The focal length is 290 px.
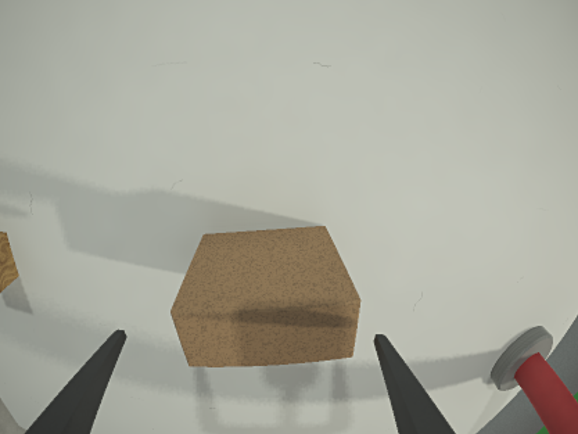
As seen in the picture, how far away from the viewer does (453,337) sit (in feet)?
0.710

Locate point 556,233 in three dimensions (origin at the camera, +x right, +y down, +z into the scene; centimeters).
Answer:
(24.6, 1.3, 19.0)

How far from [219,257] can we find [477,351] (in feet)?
0.879

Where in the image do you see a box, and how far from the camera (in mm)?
[266,300], 104 mm

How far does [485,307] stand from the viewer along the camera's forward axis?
20.8 centimetres

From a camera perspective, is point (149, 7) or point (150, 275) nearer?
point (149, 7)

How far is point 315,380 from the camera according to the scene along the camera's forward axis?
0.218 metres

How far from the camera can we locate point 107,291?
0.567 feet

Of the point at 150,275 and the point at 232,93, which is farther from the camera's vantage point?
the point at 150,275

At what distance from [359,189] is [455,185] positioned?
0.066 meters

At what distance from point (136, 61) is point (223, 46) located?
0.048 metres

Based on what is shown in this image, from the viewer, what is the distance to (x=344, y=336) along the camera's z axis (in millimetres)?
106

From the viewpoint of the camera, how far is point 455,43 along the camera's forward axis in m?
0.134

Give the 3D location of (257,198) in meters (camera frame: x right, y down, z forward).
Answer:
(-0.017, -0.010, 0.159)

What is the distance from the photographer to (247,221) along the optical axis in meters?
0.163

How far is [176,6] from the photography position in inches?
4.61

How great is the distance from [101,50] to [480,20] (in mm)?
225
